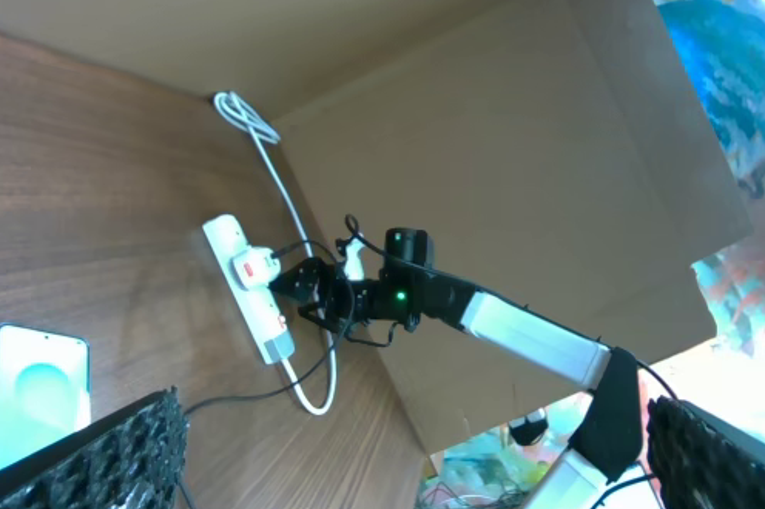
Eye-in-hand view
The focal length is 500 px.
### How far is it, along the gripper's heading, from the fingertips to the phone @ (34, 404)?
18.4 centimeters.

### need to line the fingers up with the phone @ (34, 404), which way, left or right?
Left.

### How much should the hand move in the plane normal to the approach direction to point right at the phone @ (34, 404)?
Left by 26.9 centimeters, then down by 17.7 centimeters.

